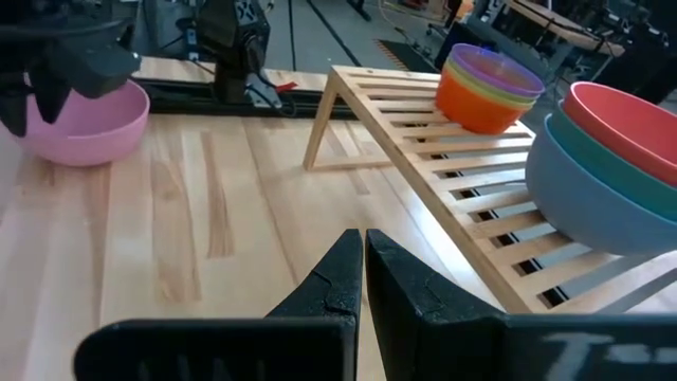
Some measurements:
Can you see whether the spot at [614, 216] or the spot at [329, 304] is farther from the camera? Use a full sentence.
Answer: Comparing how far the spot at [614, 216] and the spot at [329, 304] are from the camera, the farther is the spot at [614, 216].
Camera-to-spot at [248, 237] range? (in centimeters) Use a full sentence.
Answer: By my estimate, the spot at [248, 237] is 41.8 centimeters from the camera.
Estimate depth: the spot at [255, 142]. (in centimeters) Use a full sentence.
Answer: The distance from the camera to the spot at [255, 142] is 55.6 centimeters.
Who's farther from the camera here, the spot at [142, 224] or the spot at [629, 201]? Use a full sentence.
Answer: Depth comparison of the spot at [142, 224] and the spot at [629, 201]: the farther is the spot at [142, 224].
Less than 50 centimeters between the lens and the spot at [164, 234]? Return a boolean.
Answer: true
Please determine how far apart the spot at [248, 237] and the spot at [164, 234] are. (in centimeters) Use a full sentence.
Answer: As the crow flies, the spot at [248, 237] to the spot at [164, 234] is 9.3 centimeters.
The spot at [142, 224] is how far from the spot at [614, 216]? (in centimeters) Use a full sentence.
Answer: The spot at [614, 216] and the spot at [142, 224] sit about 44.6 centimeters from each other.
